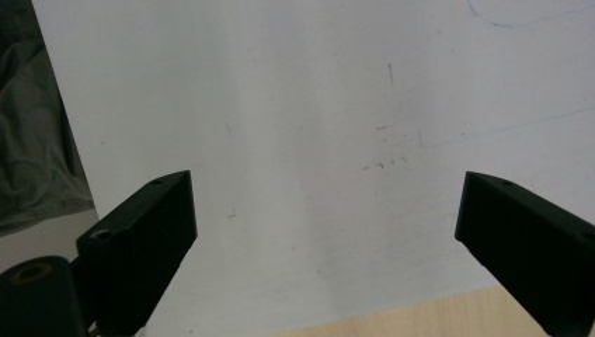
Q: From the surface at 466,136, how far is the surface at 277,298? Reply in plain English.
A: distance from the surface at 466,136 to the surface at 277,298 is roughly 19.1 cm
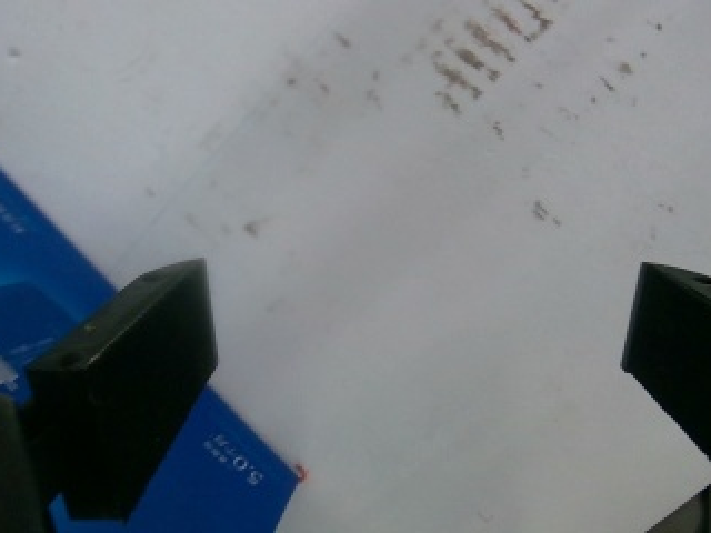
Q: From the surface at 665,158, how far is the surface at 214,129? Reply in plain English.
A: distance from the surface at 665,158 to the surface at 214,129 is roughly 22.0 cm
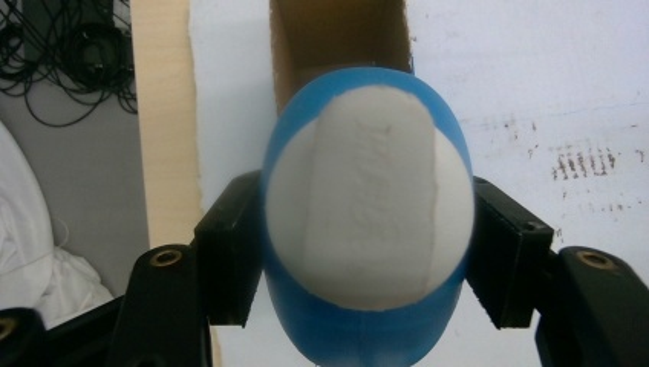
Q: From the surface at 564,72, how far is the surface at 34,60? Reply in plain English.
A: distance from the surface at 564,72 to the surface at 34,60 is roughly 158.6 cm
